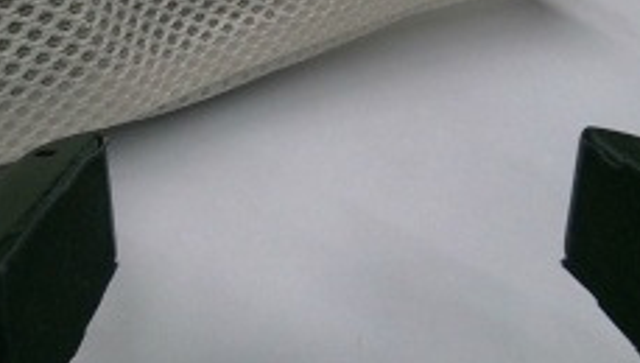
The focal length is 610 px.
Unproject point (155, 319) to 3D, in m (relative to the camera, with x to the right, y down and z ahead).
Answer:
(-0.037, 0.031, 0.138)

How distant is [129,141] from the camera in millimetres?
166

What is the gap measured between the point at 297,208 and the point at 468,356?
5.7 cm

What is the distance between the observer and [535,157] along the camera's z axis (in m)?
0.213

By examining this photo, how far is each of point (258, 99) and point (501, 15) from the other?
0.448ft

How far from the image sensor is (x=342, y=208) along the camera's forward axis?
17.4 centimetres

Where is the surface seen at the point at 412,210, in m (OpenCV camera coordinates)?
(0.027, 0.008, 0.181)

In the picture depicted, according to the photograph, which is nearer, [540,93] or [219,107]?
[219,107]

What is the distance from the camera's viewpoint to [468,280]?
0.563ft

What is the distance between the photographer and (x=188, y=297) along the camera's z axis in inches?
5.67

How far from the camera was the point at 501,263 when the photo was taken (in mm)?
179

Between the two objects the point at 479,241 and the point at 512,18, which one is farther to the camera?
the point at 512,18

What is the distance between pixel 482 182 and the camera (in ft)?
0.649

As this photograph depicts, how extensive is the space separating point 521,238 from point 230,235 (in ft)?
0.289

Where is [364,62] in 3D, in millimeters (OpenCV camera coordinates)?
(16, -43, 219)

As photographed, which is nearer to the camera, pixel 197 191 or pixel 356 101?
pixel 197 191

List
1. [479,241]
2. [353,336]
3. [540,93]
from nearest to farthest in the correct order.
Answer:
[353,336] → [479,241] → [540,93]

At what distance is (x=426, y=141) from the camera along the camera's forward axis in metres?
0.202

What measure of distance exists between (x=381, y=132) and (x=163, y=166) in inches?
2.84

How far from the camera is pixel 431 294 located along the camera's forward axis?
16.5 centimetres

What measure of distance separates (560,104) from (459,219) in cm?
8.4

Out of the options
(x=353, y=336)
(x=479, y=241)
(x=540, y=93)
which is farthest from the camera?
(x=540, y=93)
